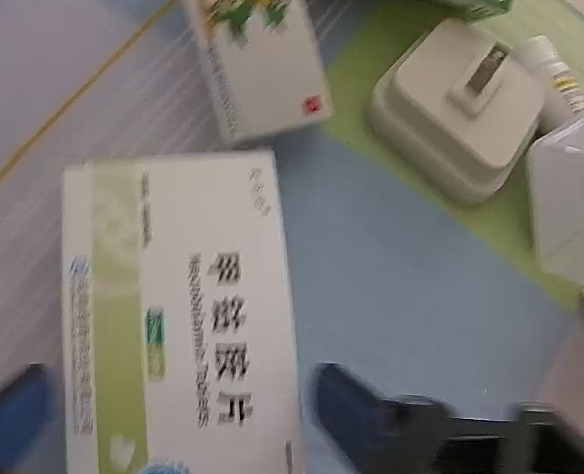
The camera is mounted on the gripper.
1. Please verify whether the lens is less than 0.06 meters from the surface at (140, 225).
no
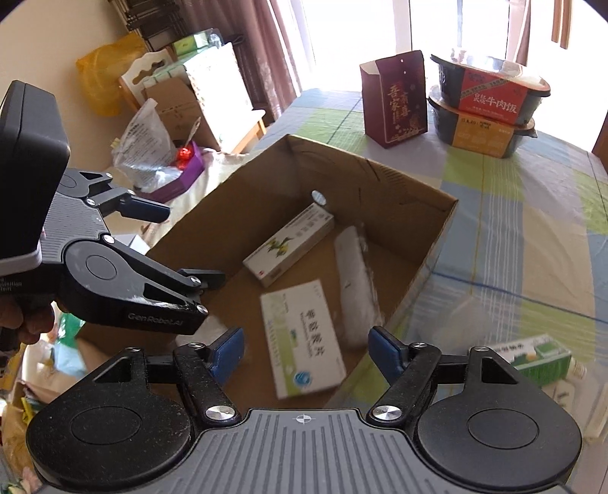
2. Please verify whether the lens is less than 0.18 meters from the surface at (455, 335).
no
